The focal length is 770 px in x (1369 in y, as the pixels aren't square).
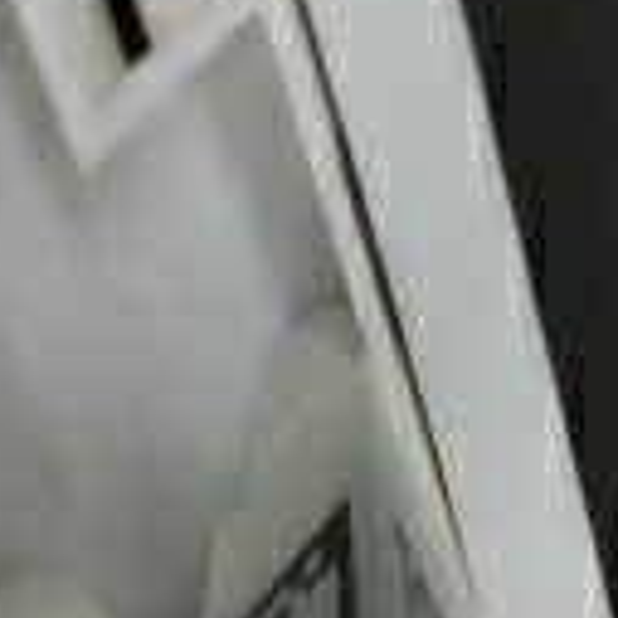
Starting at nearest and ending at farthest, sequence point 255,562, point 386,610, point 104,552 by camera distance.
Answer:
point 386,610 → point 255,562 → point 104,552

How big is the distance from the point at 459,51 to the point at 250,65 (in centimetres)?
4.2

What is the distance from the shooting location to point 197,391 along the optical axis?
0.154 m

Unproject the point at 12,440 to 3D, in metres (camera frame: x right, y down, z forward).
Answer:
(-0.058, 0.015, 0.156)

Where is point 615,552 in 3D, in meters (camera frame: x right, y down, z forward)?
(0.067, 0.030, 0.164)

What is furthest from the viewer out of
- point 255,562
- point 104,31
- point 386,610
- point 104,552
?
point 104,552

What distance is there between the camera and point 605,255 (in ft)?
0.499

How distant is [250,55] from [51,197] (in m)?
0.040

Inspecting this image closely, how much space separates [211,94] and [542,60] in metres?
0.062

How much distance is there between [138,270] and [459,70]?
0.216 feet

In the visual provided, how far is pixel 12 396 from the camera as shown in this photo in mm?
154

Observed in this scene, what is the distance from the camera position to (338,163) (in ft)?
0.401

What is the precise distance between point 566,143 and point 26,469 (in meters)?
0.113

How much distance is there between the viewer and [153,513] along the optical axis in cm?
15.9

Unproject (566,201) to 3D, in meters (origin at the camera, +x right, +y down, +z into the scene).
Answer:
(0.051, -0.012, 0.150)

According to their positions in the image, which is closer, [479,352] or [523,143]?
[479,352]

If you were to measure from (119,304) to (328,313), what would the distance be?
4.0 cm

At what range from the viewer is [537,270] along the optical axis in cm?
15.2

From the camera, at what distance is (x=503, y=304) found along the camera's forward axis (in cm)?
12.6

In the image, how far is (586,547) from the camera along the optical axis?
13.3cm

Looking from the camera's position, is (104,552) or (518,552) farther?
(104,552)

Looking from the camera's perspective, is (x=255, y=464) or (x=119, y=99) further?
(x=255, y=464)

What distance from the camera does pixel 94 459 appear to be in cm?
15.7
